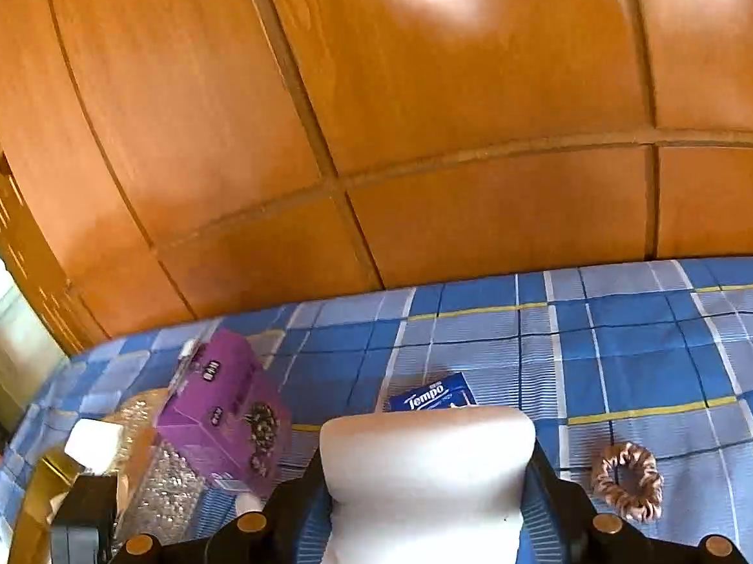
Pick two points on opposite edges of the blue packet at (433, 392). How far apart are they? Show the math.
True span: about 7.5 cm
Edge pixels: (389, 399), (469, 388)
Apparent span = sqrt((469 - 389)^2 + (399 - 388)^2) = 81 px
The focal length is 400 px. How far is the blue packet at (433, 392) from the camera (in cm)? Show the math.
Distance = focal length * true span / apparent span = 400 * 7.5 / 81 = 37.0 cm
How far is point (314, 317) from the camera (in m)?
0.548
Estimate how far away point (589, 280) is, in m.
0.459
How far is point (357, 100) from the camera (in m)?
0.395
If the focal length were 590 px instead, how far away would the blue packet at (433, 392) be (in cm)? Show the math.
Distance = focal length * true span / apparent span = 590 * 7.5 / 81 = 54.6 cm
